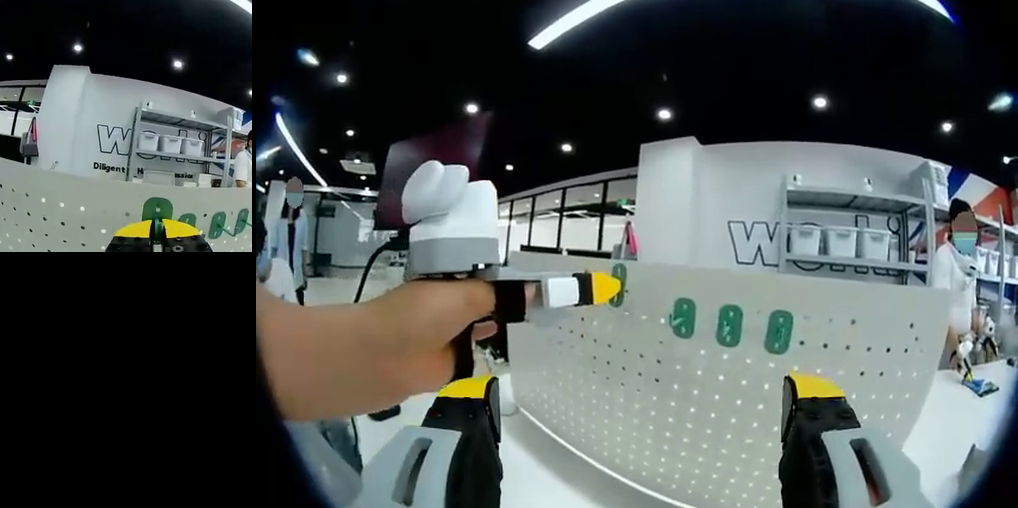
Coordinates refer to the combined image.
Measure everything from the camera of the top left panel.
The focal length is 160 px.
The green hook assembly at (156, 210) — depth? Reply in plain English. Somewhere near 0.11 meters.
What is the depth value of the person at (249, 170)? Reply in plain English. Its depth is about 1.11 meters.
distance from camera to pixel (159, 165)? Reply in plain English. Somewhere near 2.53 meters.
